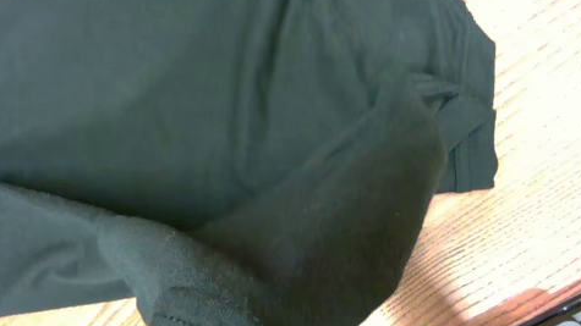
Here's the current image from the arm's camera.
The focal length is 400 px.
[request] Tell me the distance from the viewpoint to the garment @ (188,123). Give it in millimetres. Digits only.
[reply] 350
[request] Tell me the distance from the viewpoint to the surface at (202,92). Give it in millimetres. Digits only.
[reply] 347
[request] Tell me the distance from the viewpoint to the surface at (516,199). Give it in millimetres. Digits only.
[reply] 320
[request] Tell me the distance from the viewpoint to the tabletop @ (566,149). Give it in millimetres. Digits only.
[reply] 316
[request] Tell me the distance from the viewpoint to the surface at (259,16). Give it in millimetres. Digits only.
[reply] 338
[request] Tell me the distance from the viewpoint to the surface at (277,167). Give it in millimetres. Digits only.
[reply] 341
